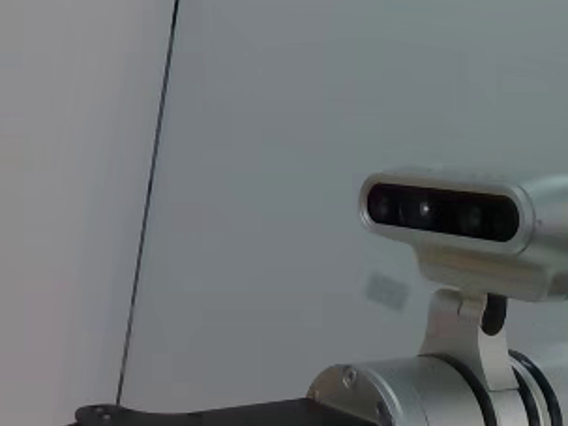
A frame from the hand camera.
How far apart, point to point, are the spot at [362, 60] and the spot at [394, 72]? Measure in inches. Digits only. -> 1.0
what is distance of the spot at [394, 72] to the camera
Measure in inches. Digits only. -> 33.4
depth of the spot at [207, 192]
Measure in inches. Digits only. -> 34.7
